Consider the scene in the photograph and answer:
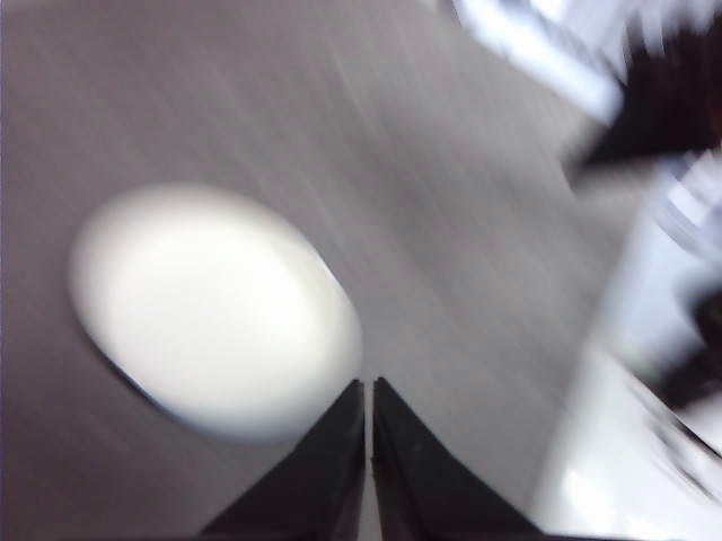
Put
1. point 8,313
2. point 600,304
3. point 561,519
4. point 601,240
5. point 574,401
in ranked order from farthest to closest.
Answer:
point 601,240, point 600,304, point 574,401, point 561,519, point 8,313

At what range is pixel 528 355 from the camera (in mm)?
520

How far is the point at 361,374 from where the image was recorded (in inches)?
17.76

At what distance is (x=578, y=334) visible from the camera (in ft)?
1.836

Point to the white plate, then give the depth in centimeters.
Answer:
[216, 306], 44.2 centimeters

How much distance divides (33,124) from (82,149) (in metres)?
0.056

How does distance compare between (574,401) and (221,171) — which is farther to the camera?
(221,171)

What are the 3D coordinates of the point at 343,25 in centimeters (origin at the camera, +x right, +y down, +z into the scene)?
(-4.1, -39.0, 81.5)

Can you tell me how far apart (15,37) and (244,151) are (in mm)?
289

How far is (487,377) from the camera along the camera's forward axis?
19.26 inches

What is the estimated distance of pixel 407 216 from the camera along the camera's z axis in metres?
0.598

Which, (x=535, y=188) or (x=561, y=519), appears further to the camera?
(x=535, y=188)

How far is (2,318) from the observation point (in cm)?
39.0

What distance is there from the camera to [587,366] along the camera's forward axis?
532 millimetres

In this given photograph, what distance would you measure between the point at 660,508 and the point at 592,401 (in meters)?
0.104

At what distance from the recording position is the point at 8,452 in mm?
335

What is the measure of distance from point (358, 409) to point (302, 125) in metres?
0.583

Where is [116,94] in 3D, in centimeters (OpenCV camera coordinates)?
(-28.2, -19.8, 57.6)
